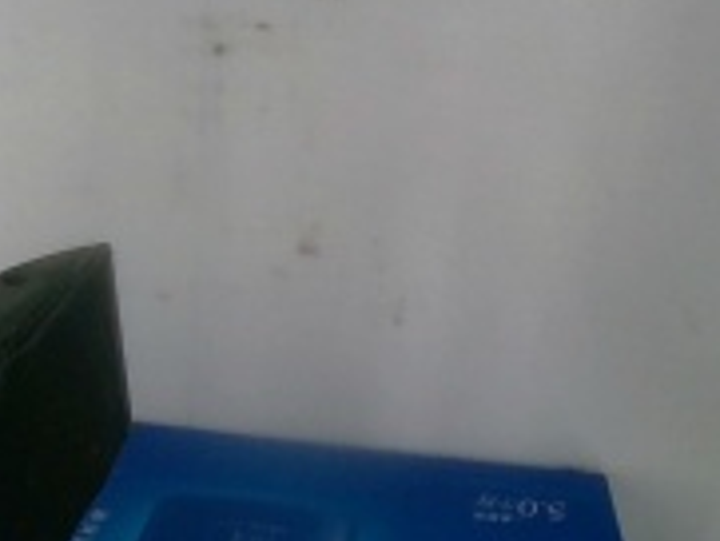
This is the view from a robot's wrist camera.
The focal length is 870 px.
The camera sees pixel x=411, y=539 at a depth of 28.9 centimetres.
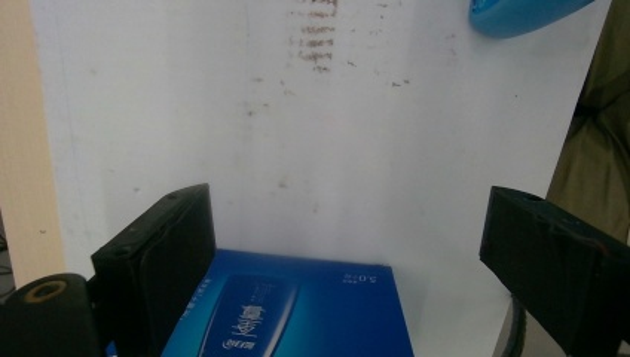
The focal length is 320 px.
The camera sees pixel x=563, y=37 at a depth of 27.4 centimetres.
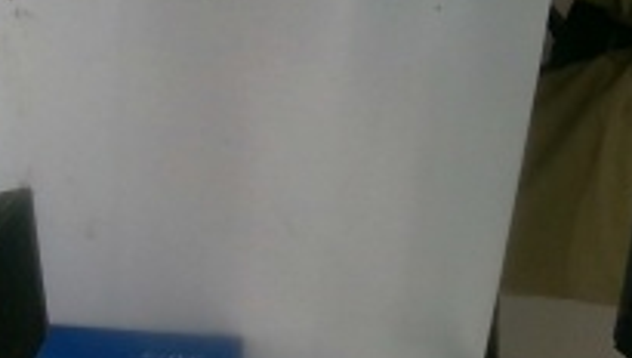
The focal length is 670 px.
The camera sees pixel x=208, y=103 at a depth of 33.8 centimetres.
